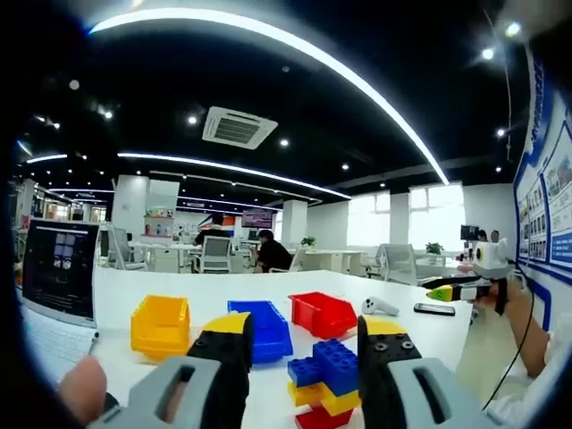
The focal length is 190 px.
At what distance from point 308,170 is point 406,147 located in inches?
89.32

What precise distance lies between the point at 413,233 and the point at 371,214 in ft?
4.521

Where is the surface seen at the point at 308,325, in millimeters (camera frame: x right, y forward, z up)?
(28, 446, -249)

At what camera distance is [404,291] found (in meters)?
0.819

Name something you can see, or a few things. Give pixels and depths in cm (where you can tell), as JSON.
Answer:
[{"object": "laptop", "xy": [58, 277]}, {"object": "yellow bin", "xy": [161, 326], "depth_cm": 32.2}, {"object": "white table", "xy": [180, 286], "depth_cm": 68.1}, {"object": "dark phone", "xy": [433, 309], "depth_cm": 50.5}, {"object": "blue bin", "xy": [264, 329], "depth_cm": 41.7}, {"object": "red bin", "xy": [323, 313]}]

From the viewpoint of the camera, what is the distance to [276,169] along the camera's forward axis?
4.238 metres

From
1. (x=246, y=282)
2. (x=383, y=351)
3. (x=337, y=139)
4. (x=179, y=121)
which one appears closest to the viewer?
(x=383, y=351)

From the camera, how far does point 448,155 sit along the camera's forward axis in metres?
2.526

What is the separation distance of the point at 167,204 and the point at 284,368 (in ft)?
13.436

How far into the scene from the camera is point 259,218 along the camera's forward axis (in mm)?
3530

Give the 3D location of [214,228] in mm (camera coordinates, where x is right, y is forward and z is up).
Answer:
(-1270, 2666, 21)

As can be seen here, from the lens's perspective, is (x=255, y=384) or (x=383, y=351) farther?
(x=255, y=384)

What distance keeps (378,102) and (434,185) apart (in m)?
3.301

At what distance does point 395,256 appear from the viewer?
172.4 centimetres

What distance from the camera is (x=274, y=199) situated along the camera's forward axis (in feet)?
19.991

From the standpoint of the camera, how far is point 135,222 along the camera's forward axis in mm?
3464

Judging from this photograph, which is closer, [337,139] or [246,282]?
[246,282]

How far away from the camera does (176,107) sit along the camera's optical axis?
181.2 cm
